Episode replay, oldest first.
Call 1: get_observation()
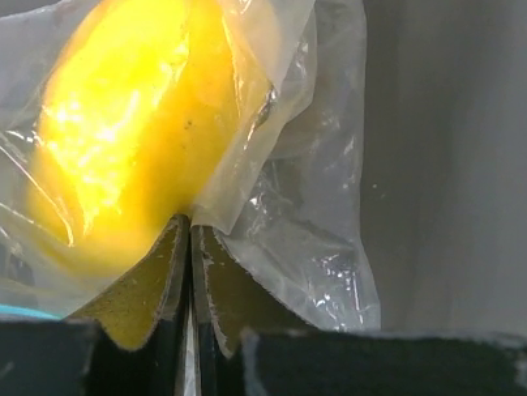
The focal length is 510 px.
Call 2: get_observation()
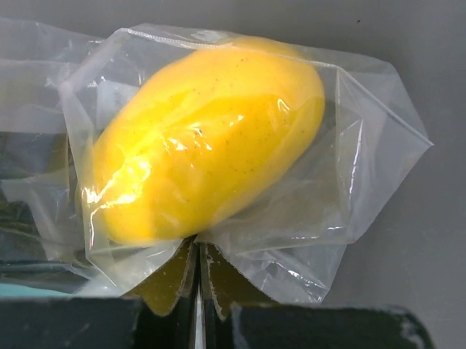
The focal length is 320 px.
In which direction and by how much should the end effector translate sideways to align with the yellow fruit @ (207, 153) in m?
0.004 m right
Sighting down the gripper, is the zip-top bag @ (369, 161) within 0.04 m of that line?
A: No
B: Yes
A: No
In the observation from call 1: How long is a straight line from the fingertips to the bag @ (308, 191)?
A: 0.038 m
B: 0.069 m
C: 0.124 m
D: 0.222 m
A: 0.038 m
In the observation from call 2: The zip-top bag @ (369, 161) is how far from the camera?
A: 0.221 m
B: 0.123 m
B: 0.123 m
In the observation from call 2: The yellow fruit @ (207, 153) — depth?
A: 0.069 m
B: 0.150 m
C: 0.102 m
C: 0.102 m
